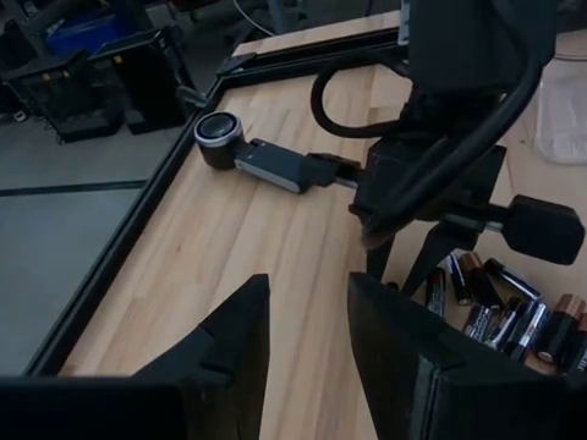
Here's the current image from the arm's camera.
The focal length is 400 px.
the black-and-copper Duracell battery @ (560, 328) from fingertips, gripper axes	176 millimetres to the right, 92 millimetres down and 115 millimetres forward.
